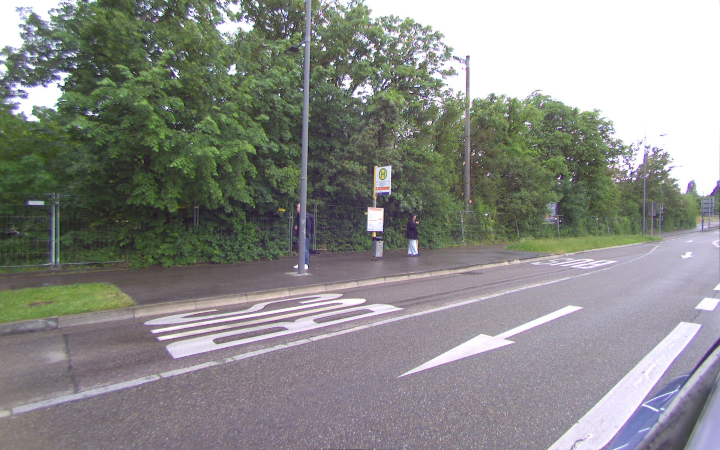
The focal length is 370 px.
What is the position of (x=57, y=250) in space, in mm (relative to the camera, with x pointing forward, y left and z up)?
(9798, 7832, -747)

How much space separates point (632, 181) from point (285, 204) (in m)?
56.9

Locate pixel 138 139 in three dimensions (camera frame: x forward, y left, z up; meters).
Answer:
(9.66, 5.63, 2.03)

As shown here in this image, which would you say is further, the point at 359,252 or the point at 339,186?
the point at 359,252

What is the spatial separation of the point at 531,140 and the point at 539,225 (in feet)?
25.4

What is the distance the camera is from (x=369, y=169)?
54.5ft

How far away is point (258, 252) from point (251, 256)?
317 millimetres

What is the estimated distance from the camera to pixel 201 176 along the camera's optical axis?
1007cm

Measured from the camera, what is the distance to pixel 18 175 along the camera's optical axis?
920cm

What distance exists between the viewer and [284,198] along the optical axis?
1376 centimetres

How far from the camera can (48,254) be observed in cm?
1004

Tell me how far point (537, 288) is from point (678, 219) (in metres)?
74.3

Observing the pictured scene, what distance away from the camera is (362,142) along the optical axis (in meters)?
15.3

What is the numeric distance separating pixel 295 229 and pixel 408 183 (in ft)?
26.6

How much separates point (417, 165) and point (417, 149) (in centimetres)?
134

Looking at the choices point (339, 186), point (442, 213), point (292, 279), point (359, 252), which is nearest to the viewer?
point (292, 279)

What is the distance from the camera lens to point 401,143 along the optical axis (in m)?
17.8

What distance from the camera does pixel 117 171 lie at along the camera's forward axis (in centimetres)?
974

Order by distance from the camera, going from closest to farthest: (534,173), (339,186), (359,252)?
(339,186)
(359,252)
(534,173)

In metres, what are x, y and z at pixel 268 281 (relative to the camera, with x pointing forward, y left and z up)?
(8.63, 2.01, -1.36)

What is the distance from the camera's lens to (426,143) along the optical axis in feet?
61.0

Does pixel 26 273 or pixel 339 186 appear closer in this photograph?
pixel 26 273
